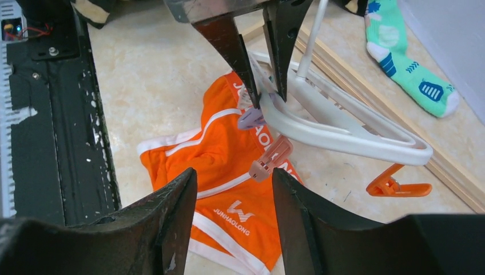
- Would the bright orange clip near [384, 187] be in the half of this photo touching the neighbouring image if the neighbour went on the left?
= no
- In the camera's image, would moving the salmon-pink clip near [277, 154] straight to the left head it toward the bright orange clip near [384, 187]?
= no
